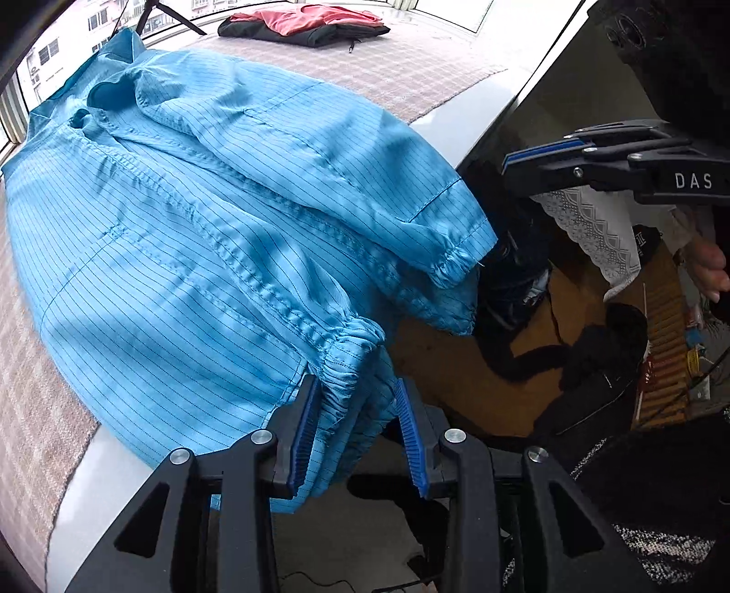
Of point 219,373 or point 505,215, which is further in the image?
point 505,215

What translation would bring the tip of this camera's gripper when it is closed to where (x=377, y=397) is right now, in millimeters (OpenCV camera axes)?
(10, 13, 16)

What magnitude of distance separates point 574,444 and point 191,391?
3.075ft

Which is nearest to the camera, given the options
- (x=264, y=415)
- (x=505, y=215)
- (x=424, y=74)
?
(x=264, y=415)

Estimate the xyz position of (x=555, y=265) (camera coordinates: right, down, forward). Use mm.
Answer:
(728, -162, 852)

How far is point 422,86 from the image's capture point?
0.304 m

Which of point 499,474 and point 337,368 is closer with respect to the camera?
point 499,474

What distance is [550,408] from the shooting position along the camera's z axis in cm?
64.7

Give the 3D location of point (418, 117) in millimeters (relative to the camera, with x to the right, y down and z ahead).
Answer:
(66, -217, 259)

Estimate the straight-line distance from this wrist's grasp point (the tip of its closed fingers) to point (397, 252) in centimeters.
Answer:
7.6

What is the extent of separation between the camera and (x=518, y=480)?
0.203 feet

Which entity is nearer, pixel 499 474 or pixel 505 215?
pixel 499 474

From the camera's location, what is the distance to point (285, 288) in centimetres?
13.3

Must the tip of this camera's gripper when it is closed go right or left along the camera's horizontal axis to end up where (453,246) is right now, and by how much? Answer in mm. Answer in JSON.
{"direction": "right", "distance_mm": 62}

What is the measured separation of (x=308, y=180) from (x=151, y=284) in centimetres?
11.0

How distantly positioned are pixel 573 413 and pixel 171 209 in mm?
989

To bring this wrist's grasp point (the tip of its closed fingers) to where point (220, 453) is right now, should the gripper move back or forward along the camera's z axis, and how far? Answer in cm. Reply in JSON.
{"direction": "back", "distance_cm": 5.9}

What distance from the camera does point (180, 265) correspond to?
5.41 inches

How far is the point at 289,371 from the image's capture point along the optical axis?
127 mm

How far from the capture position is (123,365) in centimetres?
10.4

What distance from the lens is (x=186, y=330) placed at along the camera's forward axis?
124 millimetres

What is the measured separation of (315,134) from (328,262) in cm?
9.7

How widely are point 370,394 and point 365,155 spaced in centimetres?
15.1

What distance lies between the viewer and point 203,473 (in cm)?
6.2

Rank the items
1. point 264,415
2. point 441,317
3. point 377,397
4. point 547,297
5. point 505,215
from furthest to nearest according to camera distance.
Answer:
point 547,297 > point 505,215 > point 441,317 > point 377,397 > point 264,415

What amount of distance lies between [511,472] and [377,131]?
0.219m

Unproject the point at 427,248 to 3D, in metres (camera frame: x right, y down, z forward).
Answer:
(0.040, -0.036, 0.162)
